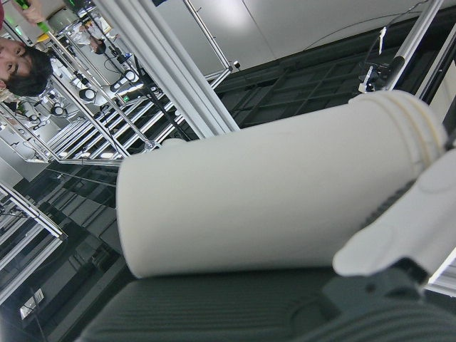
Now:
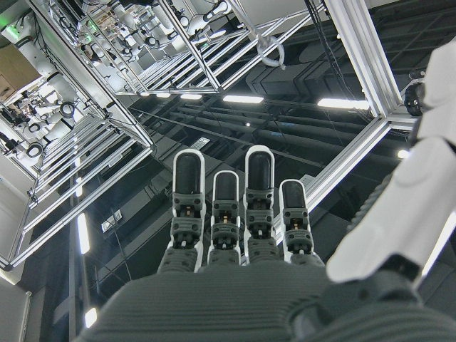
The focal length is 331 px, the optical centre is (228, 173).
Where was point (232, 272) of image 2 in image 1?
moved
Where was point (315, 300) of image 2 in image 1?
on the gripper
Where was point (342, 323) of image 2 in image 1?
on the gripper
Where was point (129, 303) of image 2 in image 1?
on the gripper
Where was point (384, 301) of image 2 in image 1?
on the gripper
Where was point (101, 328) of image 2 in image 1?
on the gripper
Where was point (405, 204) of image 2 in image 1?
moved
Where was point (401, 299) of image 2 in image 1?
on the gripper
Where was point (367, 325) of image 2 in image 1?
on the gripper
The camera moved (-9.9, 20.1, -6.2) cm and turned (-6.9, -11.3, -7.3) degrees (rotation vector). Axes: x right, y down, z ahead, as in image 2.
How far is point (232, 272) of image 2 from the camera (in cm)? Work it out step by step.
Match in image 1: it moved, so can't triangulate
Depth by eye ≈ 11.7 cm
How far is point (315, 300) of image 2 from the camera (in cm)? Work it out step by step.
Match in image 1: it moves with the camera, so can't triangulate
Depth by eye ≈ 10.4 cm
